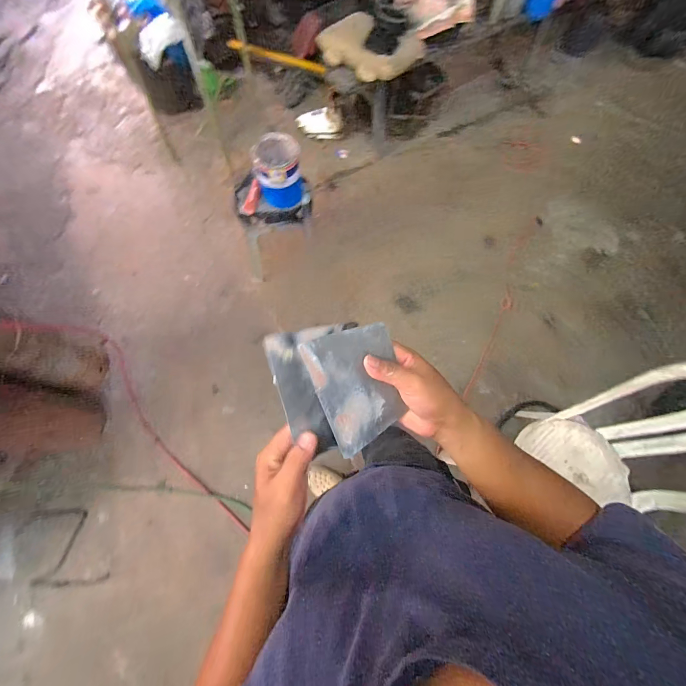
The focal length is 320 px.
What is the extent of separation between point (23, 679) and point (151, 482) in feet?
2.642

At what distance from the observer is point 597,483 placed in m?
1.069

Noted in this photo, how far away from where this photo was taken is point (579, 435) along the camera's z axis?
1111 millimetres

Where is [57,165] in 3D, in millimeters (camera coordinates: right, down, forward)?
(-1735, -1076, 1931)

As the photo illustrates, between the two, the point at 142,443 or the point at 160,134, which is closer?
the point at 142,443

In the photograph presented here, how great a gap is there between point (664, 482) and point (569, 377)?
1.770 ft

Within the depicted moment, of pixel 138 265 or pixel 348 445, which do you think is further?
pixel 138 265

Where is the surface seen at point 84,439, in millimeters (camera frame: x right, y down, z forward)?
(-1183, 440, 1457)

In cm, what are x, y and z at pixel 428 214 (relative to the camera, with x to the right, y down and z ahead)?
(50.6, -76.4, 188.6)

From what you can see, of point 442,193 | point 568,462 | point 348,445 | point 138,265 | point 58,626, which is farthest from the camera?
point 442,193

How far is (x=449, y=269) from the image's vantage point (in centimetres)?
186.2

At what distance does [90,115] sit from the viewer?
2.043 m

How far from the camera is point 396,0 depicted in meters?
1.553

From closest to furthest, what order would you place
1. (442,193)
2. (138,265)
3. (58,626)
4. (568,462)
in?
(568,462), (58,626), (138,265), (442,193)

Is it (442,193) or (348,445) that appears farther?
(442,193)

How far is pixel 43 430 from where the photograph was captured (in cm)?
139.8

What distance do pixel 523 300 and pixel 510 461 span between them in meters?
1.656

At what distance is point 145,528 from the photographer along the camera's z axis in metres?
1.353

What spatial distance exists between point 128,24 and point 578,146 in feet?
9.113

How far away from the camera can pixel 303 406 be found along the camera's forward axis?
32.9 centimetres

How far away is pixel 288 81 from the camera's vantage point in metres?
2.151

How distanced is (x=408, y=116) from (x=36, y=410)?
247.1 cm

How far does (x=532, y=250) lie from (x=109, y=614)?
2601 mm
